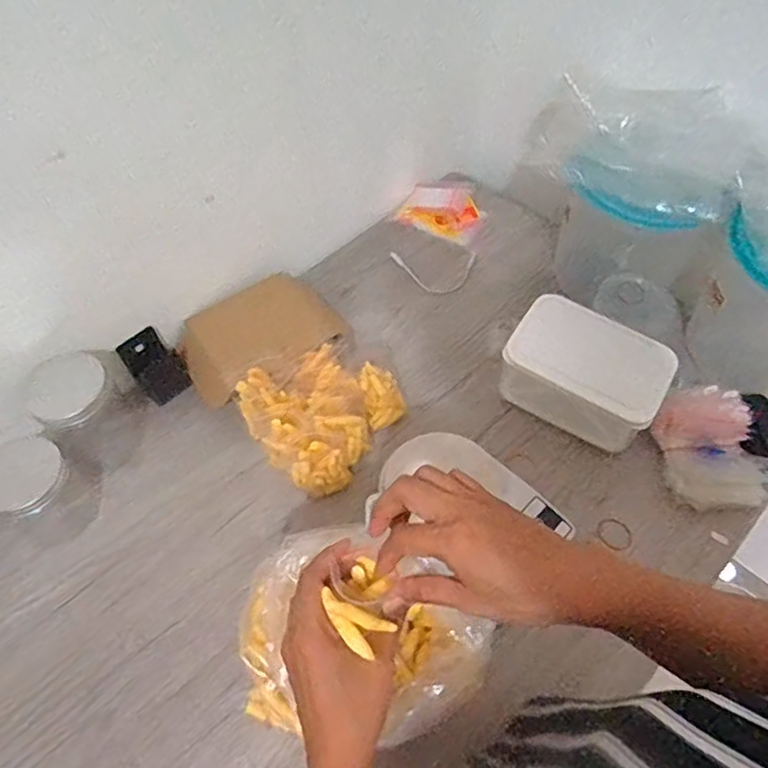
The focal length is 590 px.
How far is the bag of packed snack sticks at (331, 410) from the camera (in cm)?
73.0
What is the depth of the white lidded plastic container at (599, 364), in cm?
75.1
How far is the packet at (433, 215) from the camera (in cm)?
97.4
